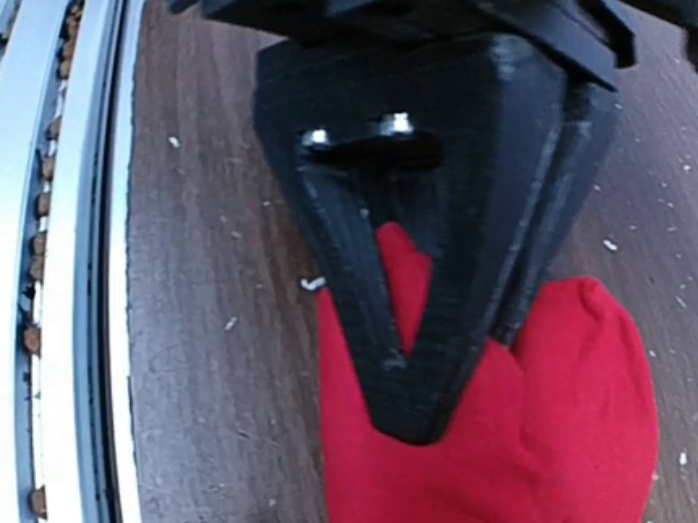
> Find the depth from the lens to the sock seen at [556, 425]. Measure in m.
Around 0.124 metres
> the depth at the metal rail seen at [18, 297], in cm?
Around 13.5 centimetres
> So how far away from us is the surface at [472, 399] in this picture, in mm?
Around 107 millimetres
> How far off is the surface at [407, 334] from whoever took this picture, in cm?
Around 11.3 centimetres
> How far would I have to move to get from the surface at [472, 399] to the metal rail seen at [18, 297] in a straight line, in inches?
Around 4.8 inches
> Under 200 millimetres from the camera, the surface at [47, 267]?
Yes
